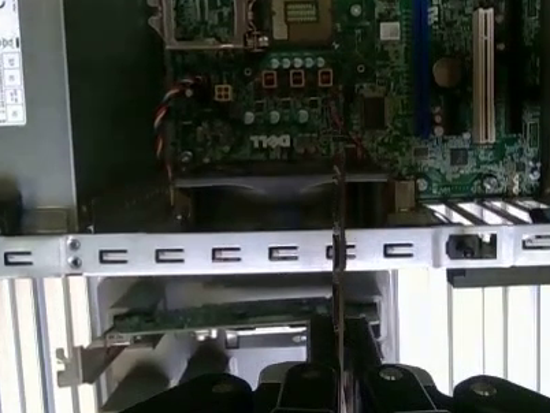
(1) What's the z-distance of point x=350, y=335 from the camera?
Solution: 14.7 centimetres.
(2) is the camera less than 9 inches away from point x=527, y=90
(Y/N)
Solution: N.
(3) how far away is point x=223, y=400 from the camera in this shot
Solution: 10.8 centimetres.
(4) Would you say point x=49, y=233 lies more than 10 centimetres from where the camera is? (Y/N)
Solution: Y.
